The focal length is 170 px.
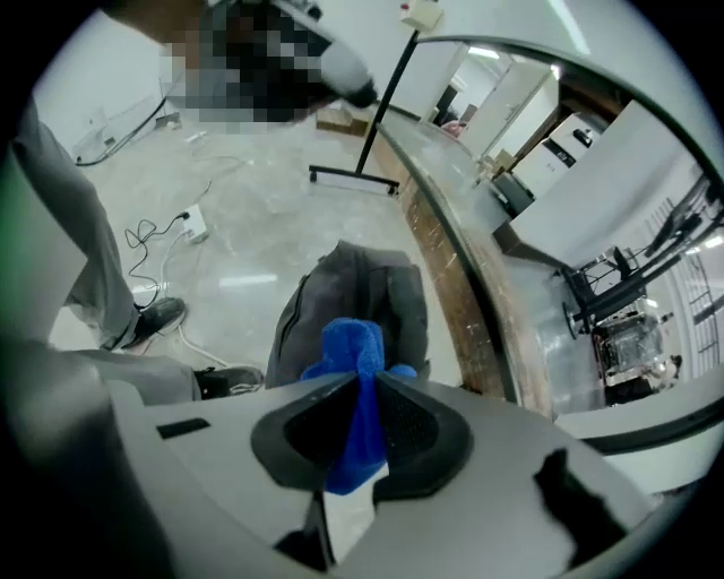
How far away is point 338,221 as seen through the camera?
809mm

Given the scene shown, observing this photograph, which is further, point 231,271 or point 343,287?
point 231,271

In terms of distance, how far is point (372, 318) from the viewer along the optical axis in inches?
8.29

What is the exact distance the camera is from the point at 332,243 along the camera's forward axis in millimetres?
733

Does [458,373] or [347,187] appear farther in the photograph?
[347,187]

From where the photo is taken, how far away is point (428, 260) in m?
0.851

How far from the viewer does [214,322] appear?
1.445 feet

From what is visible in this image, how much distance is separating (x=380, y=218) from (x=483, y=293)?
765 millimetres

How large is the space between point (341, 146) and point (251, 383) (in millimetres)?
1763

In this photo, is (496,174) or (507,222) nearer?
(507,222)

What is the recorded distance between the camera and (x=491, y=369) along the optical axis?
51.5cm

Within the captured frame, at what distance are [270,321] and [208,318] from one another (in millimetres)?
217

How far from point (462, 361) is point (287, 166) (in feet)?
4.752

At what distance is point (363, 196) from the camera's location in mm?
980

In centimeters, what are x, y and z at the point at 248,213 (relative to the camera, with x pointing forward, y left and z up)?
(65.7, 53.5, 34.8)

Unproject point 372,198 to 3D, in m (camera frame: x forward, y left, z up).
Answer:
(0.998, -0.049, 0.569)

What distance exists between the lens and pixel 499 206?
1.021 m
